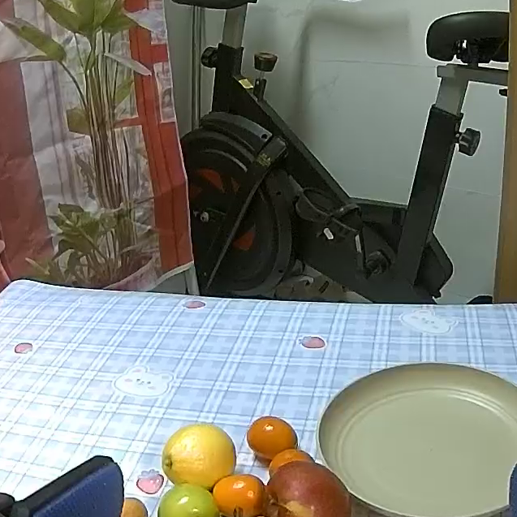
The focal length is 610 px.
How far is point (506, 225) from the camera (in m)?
0.808
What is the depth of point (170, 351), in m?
0.670
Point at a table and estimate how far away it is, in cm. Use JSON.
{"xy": [33, 362], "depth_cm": 65.6}
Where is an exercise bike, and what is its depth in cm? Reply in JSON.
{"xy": [319, 200], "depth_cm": 129.3}
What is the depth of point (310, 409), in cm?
57.0
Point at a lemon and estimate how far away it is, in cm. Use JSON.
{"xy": [199, 457], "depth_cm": 44.7}
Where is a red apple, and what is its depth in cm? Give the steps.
Position in the image: (315, 507)
Opposite edges: (274, 516), (349, 496)
Span in the image = sqrt((349 - 274)^2 + (516 - 496)^2) = 78 px
Actual span ≈ 5.4 cm
Depth = focal length * actual span / span in the image = 610 * 5.4 / 78 = 42.2 cm
